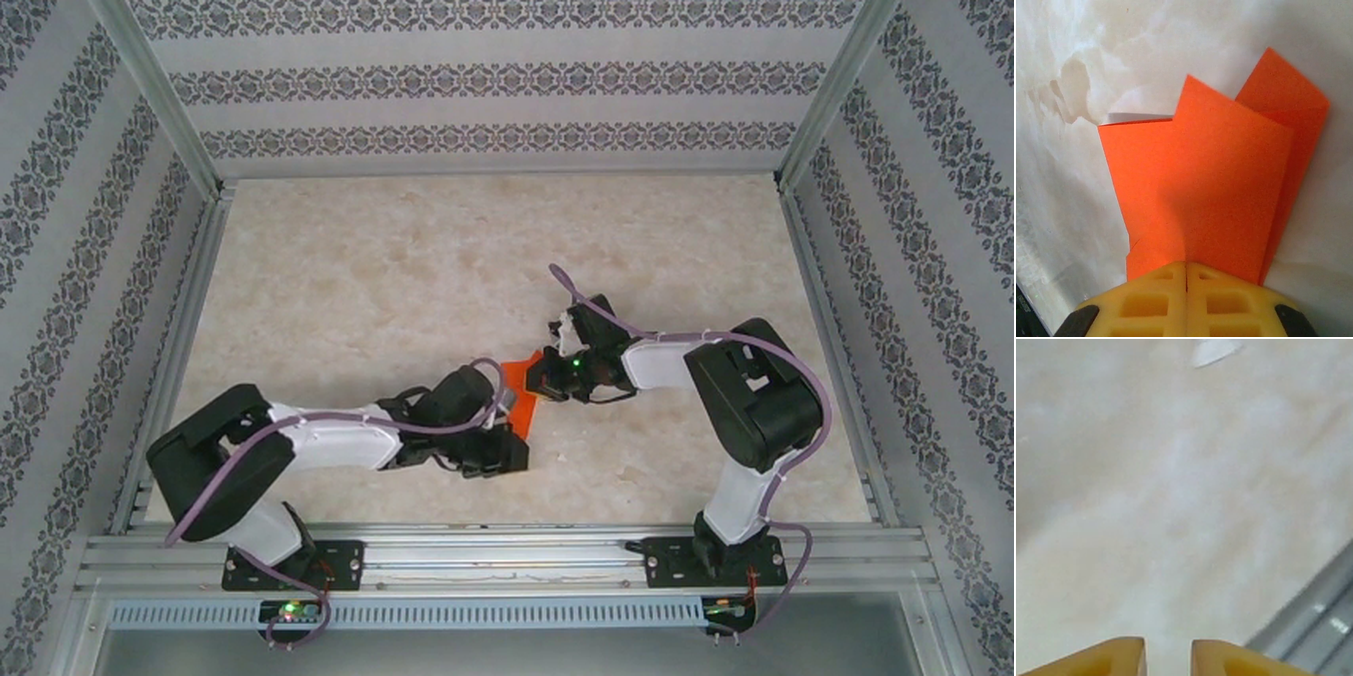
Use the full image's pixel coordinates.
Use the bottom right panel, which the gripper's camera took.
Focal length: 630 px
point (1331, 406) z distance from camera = 18.4cm
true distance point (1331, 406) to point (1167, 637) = 8.2cm
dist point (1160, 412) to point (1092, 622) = 4.7cm
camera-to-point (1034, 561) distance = 11.5cm
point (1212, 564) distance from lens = 16.4cm
